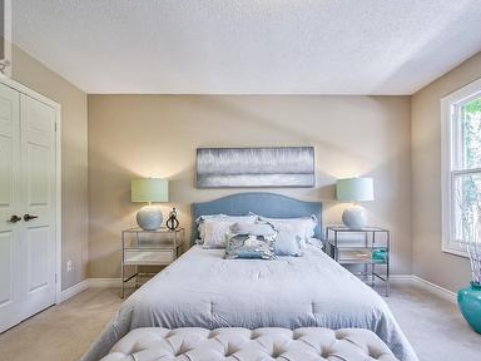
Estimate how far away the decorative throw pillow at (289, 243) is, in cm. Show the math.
Endpoints: (273, 244), (301, 244)
Actual size ~ 27.8 cm
Apparent size = 301 - 273 = 28 px
Focal length ~ 290 px
Distance = focal length * actual size / apparent size = 290 * 27.8 / 28 = 287.9 cm
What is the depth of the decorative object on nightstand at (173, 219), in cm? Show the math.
Endpoints: (172, 207), (177, 229)
Actual size ~ 28.4 cm
Apparent size = sqrt((177 - 172)**2 + (229 - 207)**2) = 23 px
Distance = focal length * actual size / apparent size = 290 * 28.4 / 23 = 358.1 cm
